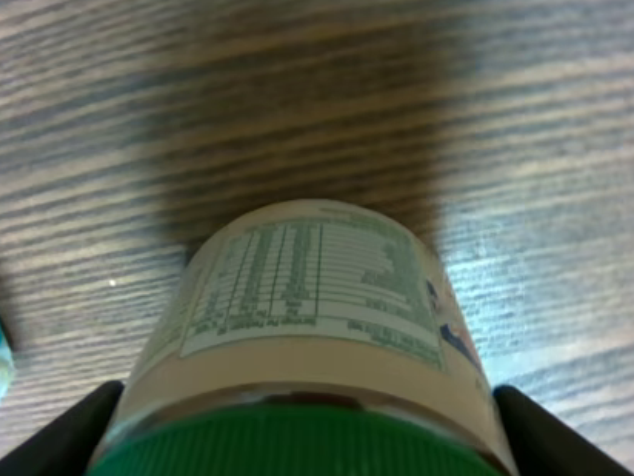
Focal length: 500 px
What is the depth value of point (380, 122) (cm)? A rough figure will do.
Close to 10 cm.
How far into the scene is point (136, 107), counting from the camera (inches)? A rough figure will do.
I'd say 4 in.
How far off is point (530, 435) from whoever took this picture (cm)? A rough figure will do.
7 cm.
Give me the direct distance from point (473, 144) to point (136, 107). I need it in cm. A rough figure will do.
7 cm or so.
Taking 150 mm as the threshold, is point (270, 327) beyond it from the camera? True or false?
false
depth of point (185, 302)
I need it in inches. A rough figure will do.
Somewhere near 3 in.
